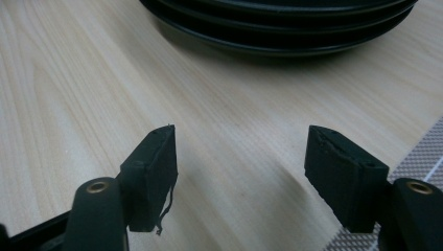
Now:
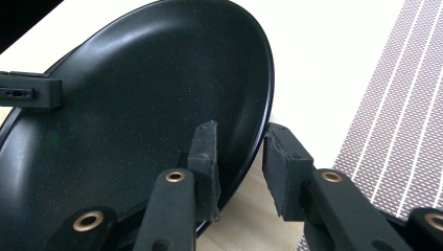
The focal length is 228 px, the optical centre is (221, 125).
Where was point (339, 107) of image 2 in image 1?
out of view
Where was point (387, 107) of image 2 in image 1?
out of view
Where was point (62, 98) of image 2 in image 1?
out of view
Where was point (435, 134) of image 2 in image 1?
out of view
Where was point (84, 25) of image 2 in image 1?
out of view
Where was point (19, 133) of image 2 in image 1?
out of view
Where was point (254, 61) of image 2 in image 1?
out of view
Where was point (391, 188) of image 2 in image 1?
out of view
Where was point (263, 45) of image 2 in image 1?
out of view
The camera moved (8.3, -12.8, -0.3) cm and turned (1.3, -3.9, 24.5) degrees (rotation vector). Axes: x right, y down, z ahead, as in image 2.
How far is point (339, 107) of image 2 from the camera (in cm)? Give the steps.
Match in image 1: out of view, so can't triangulate
Depth ≈ 16.3 cm
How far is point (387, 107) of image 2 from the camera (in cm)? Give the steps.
Match in image 1: out of view, so can't triangulate
Depth ≈ 15.3 cm
